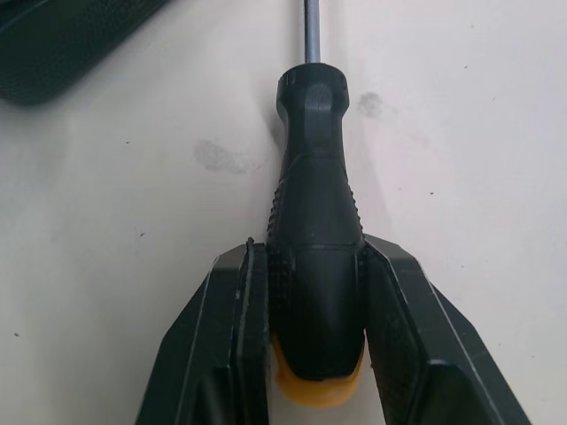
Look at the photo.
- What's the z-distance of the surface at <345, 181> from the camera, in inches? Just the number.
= 3.6
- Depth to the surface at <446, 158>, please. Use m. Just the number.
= 0.111
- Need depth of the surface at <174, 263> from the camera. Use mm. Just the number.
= 96
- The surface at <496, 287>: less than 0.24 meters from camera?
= Yes
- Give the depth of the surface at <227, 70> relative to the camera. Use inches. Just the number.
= 4.5
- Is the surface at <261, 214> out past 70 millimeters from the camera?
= Yes
